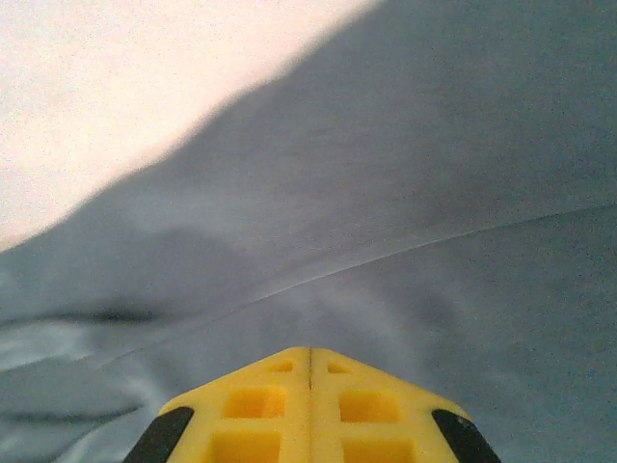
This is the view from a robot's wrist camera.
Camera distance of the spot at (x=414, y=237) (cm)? About 14.2 centimetres.
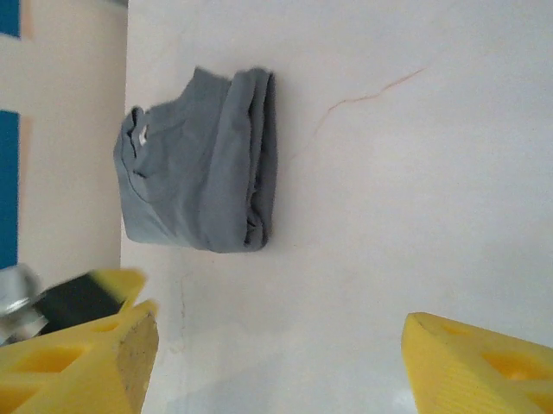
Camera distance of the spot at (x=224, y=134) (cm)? About 27.2 centimetres.
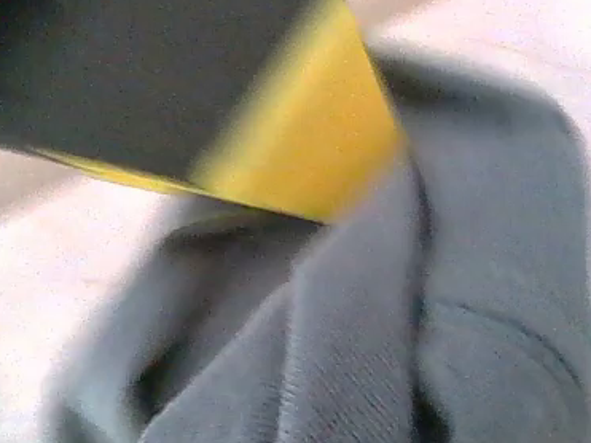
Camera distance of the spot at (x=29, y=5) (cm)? About 8.5 centimetres.
